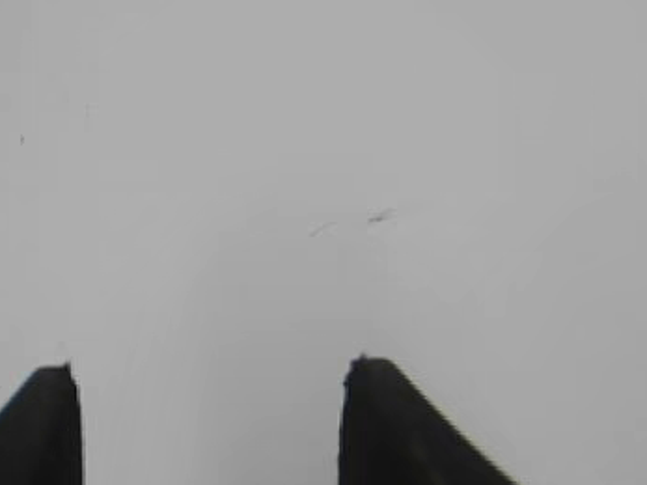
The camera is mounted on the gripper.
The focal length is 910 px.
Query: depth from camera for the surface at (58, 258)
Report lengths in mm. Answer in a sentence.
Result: Along the camera's viewing axis, the surface at (58, 258) is 369 mm out.
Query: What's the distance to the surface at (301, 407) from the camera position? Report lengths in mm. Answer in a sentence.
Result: The z-distance from the camera to the surface at (301, 407) is 336 mm.
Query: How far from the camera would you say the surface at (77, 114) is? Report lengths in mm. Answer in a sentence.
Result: In camera coordinates, the surface at (77, 114) has a depth of 407 mm.
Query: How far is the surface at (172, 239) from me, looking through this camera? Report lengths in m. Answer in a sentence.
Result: The surface at (172, 239) appears at a camera distance of 0.37 m.
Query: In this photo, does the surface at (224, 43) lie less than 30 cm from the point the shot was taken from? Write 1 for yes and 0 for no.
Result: 0
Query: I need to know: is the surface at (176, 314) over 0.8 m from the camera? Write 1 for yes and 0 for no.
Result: 0
